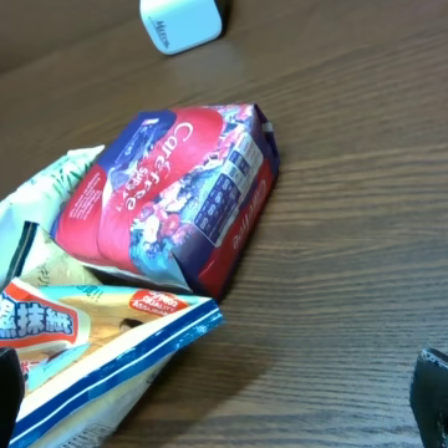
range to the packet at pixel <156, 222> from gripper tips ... 0.146 meters
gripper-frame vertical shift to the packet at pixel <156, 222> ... 0.025 meters down
